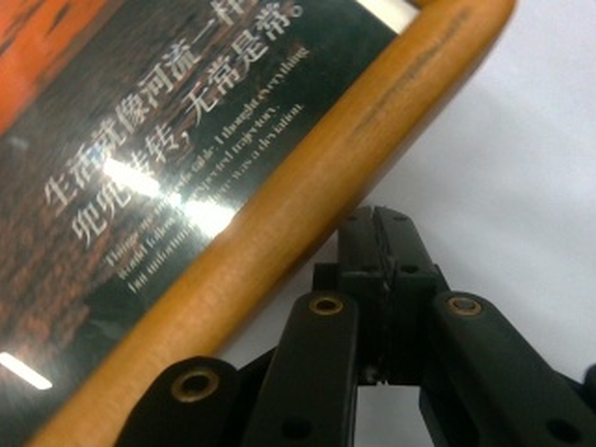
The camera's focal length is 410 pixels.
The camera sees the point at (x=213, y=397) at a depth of 2.2 inches.
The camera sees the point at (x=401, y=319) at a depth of 3.0 inches.
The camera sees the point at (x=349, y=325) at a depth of 2.6 inches.
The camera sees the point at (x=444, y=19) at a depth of 3.3 inches.
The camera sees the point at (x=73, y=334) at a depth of 4.3 inches.
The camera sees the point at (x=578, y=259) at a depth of 4.8 inches.
